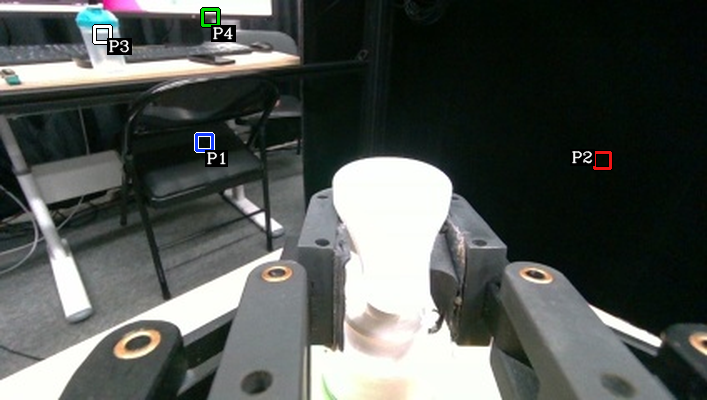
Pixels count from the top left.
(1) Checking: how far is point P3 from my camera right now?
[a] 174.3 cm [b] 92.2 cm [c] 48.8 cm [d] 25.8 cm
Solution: b
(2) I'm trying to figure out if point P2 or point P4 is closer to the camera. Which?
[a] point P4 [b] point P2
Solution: b
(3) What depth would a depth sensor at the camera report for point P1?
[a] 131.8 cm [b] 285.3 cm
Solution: a
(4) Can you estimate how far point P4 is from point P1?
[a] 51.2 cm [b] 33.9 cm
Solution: a
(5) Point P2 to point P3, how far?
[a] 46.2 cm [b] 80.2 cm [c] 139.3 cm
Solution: c
